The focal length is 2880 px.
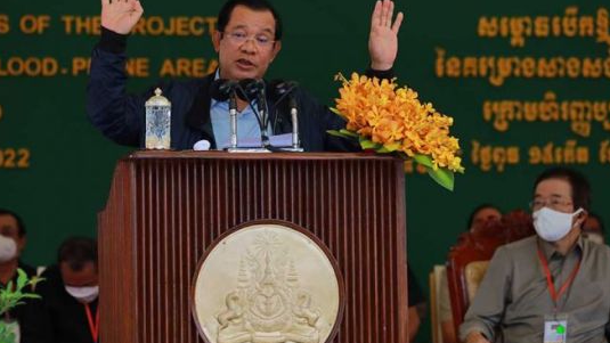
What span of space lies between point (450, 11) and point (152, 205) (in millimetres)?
9452

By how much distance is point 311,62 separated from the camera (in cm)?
1593

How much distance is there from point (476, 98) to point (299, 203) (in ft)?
30.4

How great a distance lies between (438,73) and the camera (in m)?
16.0

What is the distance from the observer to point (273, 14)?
8.55 m

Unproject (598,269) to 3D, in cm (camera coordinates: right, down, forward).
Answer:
(118, 39, 1155)

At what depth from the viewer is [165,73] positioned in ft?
51.1

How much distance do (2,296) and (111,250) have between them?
0.35m

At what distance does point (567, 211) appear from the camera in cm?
1147

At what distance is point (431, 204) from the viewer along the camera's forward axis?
52.8 ft

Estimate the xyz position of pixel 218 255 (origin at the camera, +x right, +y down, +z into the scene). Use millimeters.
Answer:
(-203, 197, 6728)

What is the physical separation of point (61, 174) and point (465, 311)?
421 centimetres

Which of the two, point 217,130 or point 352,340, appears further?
point 217,130

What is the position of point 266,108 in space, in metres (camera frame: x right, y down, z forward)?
(-0.10, -0.16, 7.43)

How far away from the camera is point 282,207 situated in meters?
6.84

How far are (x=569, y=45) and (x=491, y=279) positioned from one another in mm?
4717

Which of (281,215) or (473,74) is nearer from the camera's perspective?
(281,215)

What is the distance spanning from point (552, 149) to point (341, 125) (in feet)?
25.8

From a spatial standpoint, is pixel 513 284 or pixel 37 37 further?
pixel 37 37

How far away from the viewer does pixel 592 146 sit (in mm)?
16080

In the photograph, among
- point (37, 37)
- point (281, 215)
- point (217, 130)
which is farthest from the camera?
point (37, 37)

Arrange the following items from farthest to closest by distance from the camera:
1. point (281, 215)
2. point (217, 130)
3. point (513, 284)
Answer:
point (513, 284) → point (217, 130) → point (281, 215)

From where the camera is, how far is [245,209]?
680 cm
